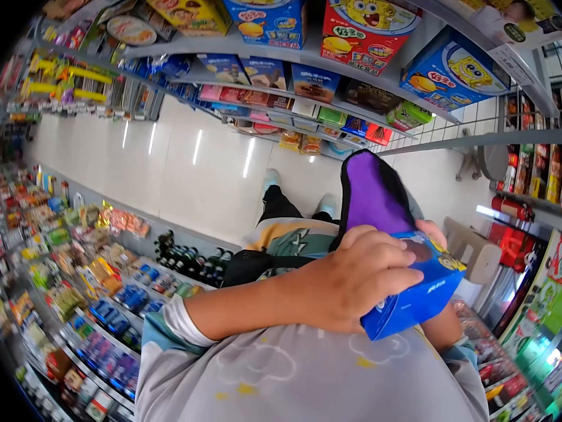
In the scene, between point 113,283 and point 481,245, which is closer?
point 113,283

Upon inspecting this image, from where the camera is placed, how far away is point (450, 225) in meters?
1.445

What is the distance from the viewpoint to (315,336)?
0.218 metres

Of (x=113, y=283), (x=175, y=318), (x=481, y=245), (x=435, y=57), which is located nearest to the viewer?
(x=435, y=57)

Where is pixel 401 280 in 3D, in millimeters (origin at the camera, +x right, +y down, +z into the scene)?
(97, 57, 150)

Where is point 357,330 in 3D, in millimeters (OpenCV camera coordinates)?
(83, 134, 204)

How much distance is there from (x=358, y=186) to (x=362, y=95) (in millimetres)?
265

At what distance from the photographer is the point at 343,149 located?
1.152 meters

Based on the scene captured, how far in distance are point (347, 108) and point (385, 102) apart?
0.109 m

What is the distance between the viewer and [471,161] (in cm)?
118.3

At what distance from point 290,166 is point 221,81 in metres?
0.911

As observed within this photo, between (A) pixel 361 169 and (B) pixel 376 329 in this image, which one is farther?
(A) pixel 361 169

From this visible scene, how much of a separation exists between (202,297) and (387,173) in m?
0.299

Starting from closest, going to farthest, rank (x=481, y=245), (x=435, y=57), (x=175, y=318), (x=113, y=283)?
(x=435, y=57) → (x=175, y=318) → (x=113, y=283) → (x=481, y=245)

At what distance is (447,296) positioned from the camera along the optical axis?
0.177 metres

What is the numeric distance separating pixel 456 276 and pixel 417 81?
0.250 meters

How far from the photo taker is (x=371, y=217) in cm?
23.7

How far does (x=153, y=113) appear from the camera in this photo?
133.6cm

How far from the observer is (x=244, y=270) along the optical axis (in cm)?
42.0

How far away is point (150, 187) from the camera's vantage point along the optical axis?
1648 mm

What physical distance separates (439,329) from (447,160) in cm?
168.1

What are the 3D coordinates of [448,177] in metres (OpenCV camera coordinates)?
(1.424, -0.294, 1.425)

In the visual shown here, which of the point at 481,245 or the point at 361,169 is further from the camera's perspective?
the point at 481,245
